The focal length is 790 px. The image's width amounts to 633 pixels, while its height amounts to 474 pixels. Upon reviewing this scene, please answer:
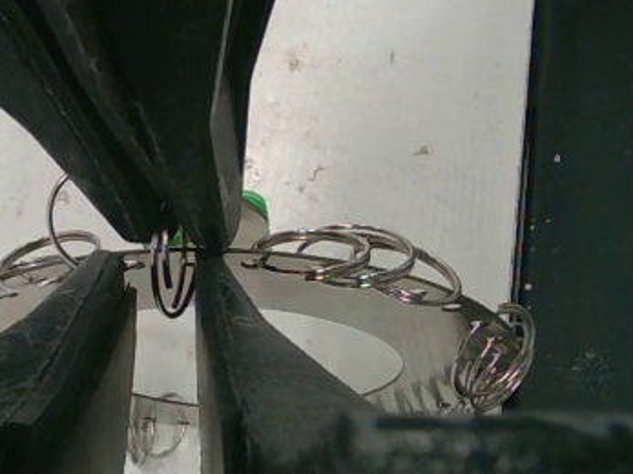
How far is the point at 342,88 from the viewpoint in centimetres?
34.4

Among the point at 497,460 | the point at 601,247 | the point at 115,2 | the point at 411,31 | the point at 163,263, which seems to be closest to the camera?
the point at 497,460

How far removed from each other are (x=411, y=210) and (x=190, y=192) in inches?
8.14

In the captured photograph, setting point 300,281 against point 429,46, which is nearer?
point 300,281

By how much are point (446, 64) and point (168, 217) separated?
245 mm

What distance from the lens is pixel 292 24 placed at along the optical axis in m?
0.36

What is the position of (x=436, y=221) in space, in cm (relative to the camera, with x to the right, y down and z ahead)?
(4.5, -0.7, 31.6)

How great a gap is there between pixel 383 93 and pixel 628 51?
103mm

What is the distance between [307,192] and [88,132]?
21.9 cm

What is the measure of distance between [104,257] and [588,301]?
21.1cm

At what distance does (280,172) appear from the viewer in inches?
12.77

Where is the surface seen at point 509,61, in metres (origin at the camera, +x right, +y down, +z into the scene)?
(0.082, -0.076, 0.352)

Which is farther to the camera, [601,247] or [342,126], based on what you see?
[342,126]

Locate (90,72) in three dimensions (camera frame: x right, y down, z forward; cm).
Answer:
(-2.7, -1.9, 8.9)

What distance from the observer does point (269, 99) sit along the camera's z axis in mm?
341

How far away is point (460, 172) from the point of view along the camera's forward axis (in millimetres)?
326

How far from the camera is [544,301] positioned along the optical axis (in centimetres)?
30.0

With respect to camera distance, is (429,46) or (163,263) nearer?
(163,263)

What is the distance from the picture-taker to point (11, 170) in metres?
0.32

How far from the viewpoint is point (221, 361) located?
92mm

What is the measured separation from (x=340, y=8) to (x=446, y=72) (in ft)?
0.19

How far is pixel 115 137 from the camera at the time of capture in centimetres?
10.6

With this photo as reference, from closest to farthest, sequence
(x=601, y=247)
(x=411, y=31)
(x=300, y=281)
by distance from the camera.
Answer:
(x=300, y=281)
(x=601, y=247)
(x=411, y=31)
